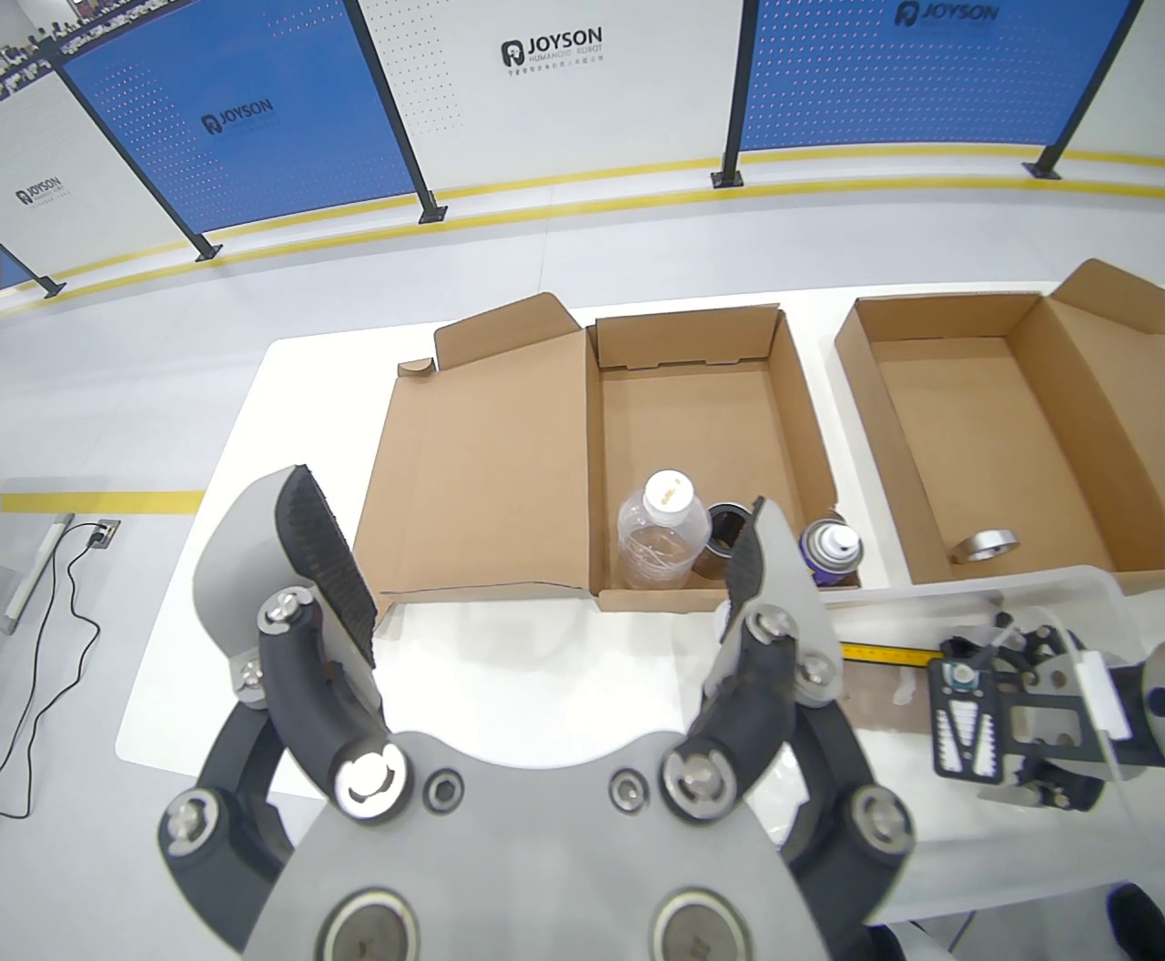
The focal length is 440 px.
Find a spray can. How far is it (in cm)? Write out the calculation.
Pixel: (835, 550)
Edge pixels: (819, 520), (845, 578)
Apparent size = sqrt((845 - 819)**2 + (578 - 520)**2) = 64 px
Real size ~ 4.7 cm
Depth = focal length * real size / apparent size = 440 * 4.7 / 64 = 32.3 cm
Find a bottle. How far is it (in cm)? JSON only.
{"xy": [662, 535], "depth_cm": 29.6}
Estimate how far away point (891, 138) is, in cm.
182.7
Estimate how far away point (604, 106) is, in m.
1.831
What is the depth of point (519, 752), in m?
0.381
